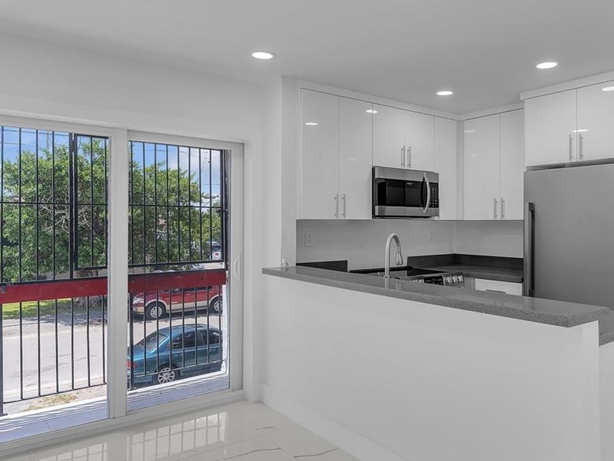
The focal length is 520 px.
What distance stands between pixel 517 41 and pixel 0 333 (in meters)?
3.45

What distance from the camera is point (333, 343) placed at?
3155 millimetres

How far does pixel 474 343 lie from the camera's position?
2250 millimetres

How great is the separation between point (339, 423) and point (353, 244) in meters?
1.87

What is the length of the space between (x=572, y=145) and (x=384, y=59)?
60.8 inches

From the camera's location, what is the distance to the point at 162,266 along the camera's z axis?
12.3 ft

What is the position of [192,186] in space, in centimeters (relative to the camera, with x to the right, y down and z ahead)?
(-82, -33, 384)

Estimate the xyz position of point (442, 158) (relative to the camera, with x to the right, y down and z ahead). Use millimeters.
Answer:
(1274, -673, 4685)

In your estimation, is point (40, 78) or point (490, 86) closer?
point (40, 78)

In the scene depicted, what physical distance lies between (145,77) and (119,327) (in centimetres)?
165

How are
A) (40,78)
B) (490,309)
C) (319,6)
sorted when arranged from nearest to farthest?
(490,309) < (319,6) < (40,78)

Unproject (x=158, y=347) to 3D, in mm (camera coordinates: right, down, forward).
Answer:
(-1024, 815, 3753)

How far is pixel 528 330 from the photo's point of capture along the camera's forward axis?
2.03 meters

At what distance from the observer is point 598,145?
3.40m

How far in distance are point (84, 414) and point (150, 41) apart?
2.39 m

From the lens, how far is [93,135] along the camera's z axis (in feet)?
11.3

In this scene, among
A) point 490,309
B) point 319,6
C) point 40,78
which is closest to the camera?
point 490,309

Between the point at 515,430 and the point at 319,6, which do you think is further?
the point at 319,6

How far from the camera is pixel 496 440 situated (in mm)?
2177

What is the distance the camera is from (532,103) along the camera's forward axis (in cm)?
384

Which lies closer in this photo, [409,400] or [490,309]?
[490,309]

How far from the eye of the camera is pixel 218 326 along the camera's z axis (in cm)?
399

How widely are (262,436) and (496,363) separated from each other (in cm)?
173
